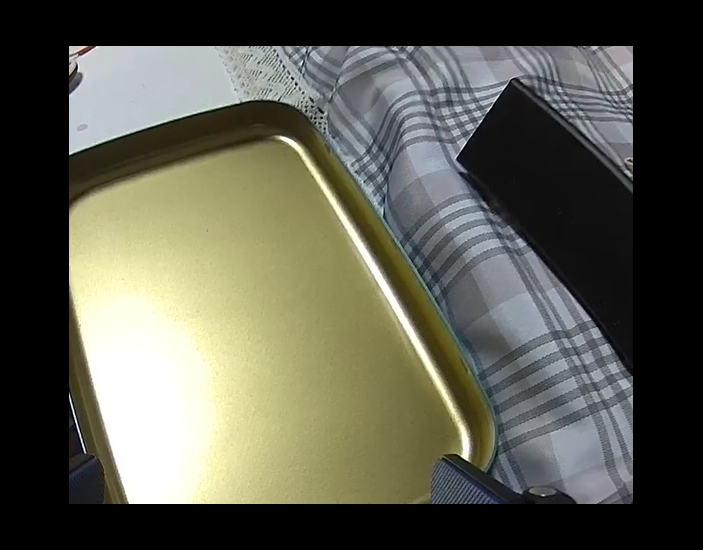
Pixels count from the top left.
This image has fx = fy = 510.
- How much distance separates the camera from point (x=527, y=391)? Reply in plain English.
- In camera coordinates, point (x=527, y=391) has a depth of 24.8 centimetres.
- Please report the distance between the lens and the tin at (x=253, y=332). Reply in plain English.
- The tin at (x=253, y=332) is at a depth of 29.0 centimetres.
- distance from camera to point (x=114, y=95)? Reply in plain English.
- Point (x=114, y=95) sits 43.4 centimetres from the camera.
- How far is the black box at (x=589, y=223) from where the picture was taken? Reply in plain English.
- The scene depth at the black box at (x=589, y=223) is 24.7 centimetres.
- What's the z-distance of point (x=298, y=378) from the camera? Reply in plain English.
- Along the camera's viewing axis, point (x=298, y=378) is 27.8 centimetres out.
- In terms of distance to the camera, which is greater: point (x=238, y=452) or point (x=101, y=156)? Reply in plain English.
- When point (x=238, y=452) and point (x=101, y=156) are compared by camera distance, the farther is point (x=101, y=156).
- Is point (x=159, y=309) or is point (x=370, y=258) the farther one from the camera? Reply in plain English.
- Out of point (x=159, y=309) and point (x=370, y=258), the one further from the camera is point (x=370, y=258).
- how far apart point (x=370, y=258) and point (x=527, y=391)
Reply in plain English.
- The 3D distance between point (x=370, y=258) and point (x=527, y=391) comes to 13.4 centimetres.
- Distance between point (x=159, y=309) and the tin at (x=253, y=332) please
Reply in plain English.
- Straight-line distance, point (x=159, y=309) to the tin at (x=253, y=332): 5.9 centimetres.
